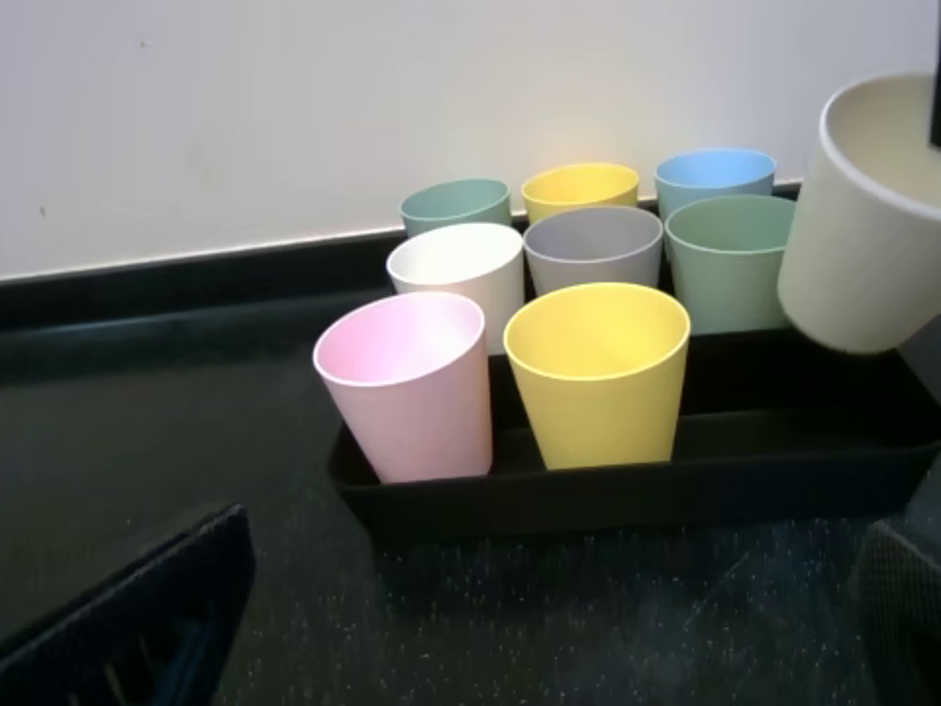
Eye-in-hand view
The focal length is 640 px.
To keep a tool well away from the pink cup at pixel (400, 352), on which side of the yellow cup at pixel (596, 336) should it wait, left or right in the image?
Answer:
Right
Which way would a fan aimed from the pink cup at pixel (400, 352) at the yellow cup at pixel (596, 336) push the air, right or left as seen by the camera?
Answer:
Right
